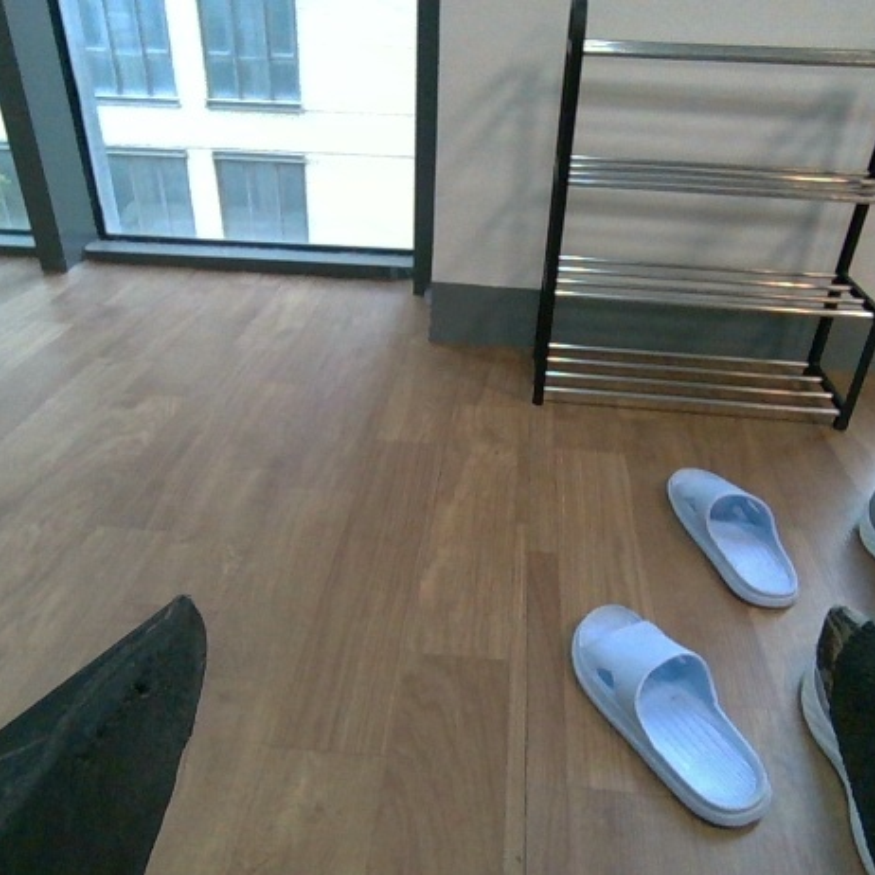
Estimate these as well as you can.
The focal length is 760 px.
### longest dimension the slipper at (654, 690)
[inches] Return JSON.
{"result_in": 9.1}

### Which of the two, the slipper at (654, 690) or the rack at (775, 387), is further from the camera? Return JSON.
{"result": "rack"}

